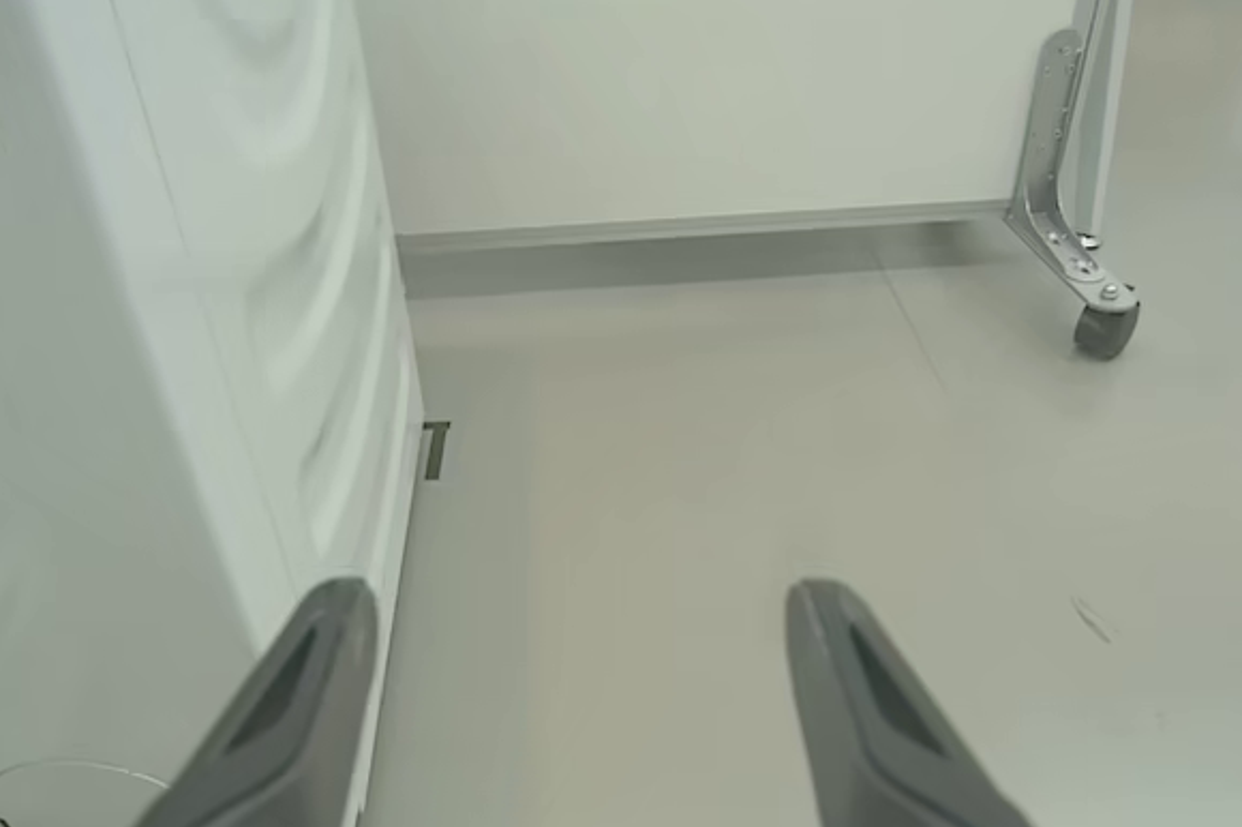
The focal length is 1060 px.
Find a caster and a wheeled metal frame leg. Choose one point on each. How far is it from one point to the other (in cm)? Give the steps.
Caster: at (1106, 331), depth: about 88.5 cm
Wheeled metal frame leg: at (1039, 219), depth: about 97.1 cm
Offset across the image: about 11.7 cm
Depth offset = 97.1 - 88.5 = 8.6 cm
Straight-line distance = sqrt(offset across the image^2 + depth offset^2) = sqrt(11.7^2 + 8.6^2) = 14.5 cm
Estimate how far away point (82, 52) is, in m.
0.29
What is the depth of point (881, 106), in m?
0.93
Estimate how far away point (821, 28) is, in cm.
88.0
